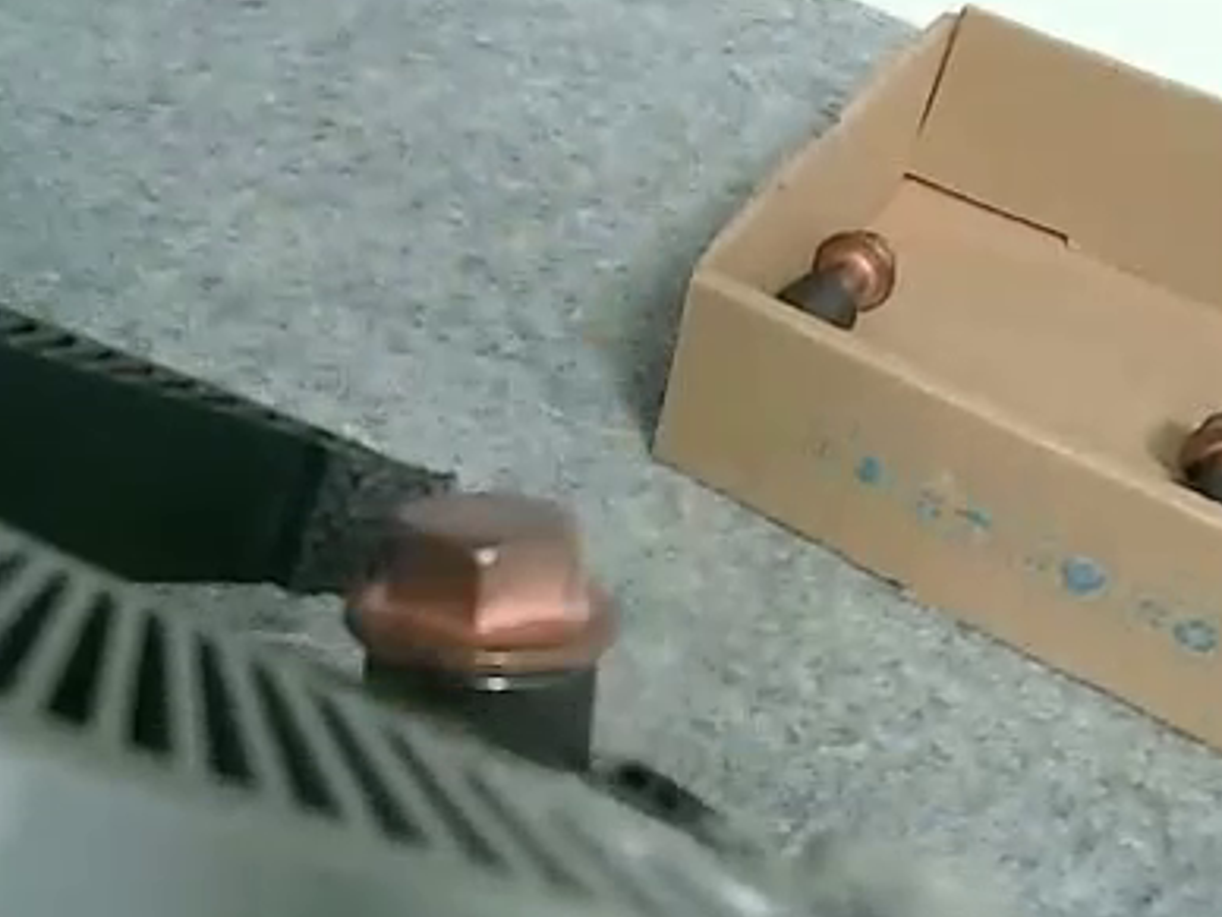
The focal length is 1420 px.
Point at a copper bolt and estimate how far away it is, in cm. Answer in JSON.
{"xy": [851, 272], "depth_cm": 32.9}
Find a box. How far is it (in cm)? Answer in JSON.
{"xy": [1132, 256], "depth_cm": 37.6}
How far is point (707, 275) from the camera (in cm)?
26.9
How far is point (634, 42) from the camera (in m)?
0.43
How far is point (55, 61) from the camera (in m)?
0.38
